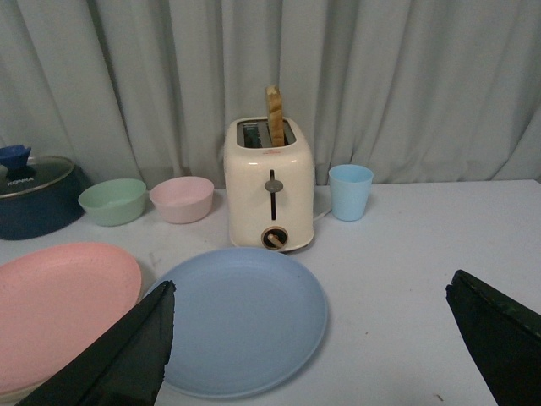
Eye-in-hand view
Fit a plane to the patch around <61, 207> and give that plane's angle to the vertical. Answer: 1°.
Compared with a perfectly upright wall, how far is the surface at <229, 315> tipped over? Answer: 89°.
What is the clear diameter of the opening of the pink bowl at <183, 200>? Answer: 11.0 centimeters.
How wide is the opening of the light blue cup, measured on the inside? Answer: 7.3 centimeters.
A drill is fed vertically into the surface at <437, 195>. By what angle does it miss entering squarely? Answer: 0°.
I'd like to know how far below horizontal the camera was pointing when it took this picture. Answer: 29°.
